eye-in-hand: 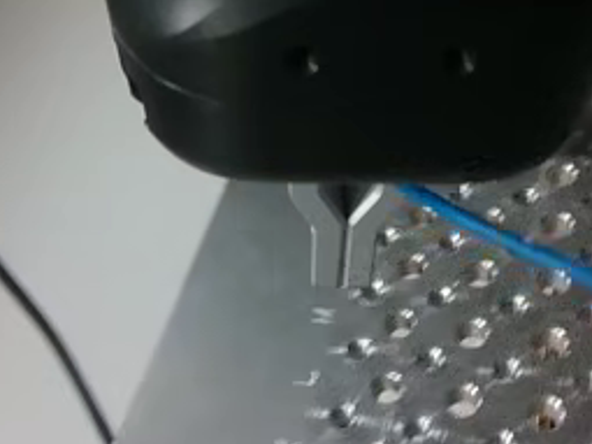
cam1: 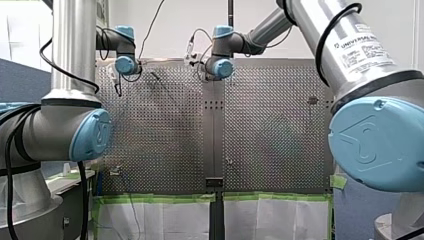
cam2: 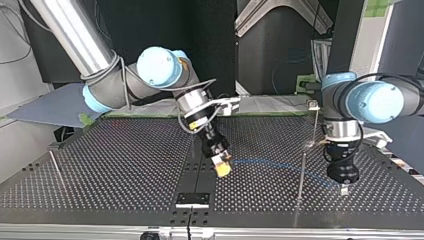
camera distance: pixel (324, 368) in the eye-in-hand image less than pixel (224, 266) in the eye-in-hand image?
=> yes
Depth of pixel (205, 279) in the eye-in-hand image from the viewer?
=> 22.7 cm
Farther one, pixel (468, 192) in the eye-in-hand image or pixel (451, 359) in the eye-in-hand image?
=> pixel (468, 192) in the eye-in-hand image
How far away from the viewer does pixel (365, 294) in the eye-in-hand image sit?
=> 21.1 cm
